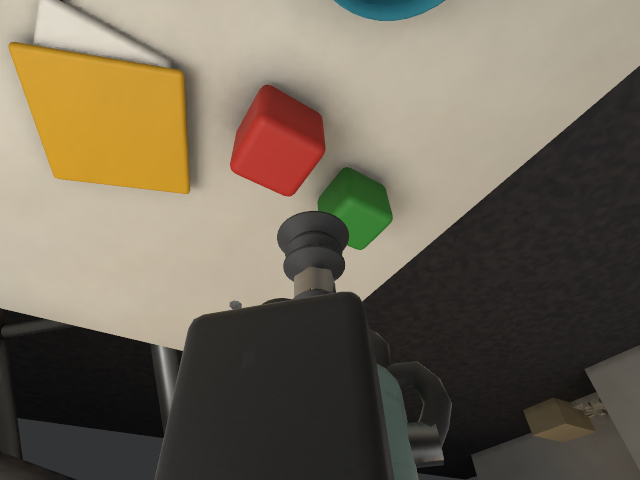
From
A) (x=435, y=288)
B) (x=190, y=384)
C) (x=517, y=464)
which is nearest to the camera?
(x=190, y=384)

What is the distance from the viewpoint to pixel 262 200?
0.407 meters

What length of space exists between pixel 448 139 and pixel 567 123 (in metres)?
0.108

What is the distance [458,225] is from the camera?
1495 mm

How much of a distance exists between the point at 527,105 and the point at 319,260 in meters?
0.314

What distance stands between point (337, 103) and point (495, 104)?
0.139m

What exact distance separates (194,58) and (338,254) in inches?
9.99

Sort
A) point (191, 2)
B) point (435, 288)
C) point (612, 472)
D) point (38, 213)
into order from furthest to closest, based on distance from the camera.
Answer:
1. point (612, 472)
2. point (435, 288)
3. point (38, 213)
4. point (191, 2)

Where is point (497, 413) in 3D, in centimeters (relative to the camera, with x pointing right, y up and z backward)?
(134.5, -131.4, -295.8)

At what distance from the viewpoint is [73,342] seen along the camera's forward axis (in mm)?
1967

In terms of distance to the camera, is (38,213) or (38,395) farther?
(38,395)

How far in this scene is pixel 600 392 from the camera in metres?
2.345

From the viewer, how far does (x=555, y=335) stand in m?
2.141

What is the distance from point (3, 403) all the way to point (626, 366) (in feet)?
9.495

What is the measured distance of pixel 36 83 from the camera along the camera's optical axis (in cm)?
29.3

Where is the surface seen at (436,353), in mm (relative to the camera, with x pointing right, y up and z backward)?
(664, -647, -2227)

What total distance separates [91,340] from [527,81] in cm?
219.6

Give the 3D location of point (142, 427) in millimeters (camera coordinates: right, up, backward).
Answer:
(-1287, -1360, -2832)

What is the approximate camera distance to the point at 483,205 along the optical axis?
56.16 inches

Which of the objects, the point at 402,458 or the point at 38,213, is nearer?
the point at 402,458

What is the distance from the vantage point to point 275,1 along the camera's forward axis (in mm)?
277

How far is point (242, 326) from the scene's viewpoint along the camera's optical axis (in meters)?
0.066

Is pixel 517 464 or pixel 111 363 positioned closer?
pixel 111 363
